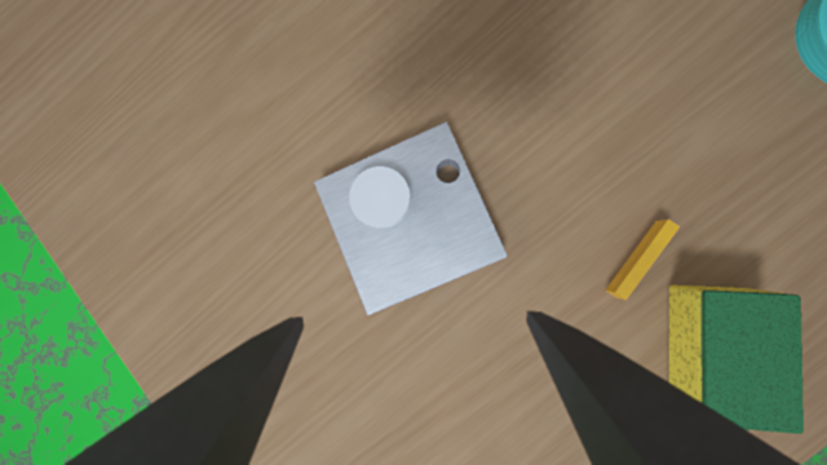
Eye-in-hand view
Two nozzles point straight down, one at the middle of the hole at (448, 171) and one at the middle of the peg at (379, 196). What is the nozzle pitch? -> approximately 0.06 m
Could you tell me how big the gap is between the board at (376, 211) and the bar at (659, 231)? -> approximately 0.08 m
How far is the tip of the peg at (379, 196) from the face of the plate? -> approximately 0.01 m
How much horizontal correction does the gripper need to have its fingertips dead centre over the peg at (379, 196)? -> approximately 0.07 m
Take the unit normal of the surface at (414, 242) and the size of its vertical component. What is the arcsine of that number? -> approximately 90°
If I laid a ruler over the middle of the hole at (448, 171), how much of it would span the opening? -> approximately 0.02 m
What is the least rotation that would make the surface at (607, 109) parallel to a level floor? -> approximately 0°
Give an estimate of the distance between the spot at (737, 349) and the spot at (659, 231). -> approximately 0.09 m
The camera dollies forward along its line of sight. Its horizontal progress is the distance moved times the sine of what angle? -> approximately 6°
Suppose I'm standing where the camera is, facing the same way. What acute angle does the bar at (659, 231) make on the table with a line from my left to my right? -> approximately 54°
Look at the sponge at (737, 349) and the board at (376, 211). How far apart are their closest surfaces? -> approximately 0.12 m
